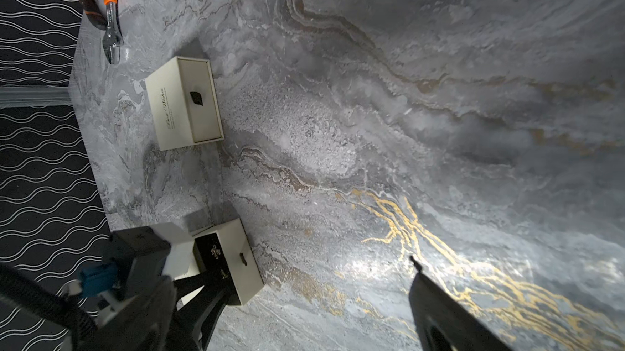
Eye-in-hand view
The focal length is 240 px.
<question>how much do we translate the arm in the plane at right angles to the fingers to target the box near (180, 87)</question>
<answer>Left 10.9cm; up 3.9cm</answer>
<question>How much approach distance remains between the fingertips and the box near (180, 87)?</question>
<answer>16.3cm</answer>
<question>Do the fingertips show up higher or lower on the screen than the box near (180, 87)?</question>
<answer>Lower</answer>
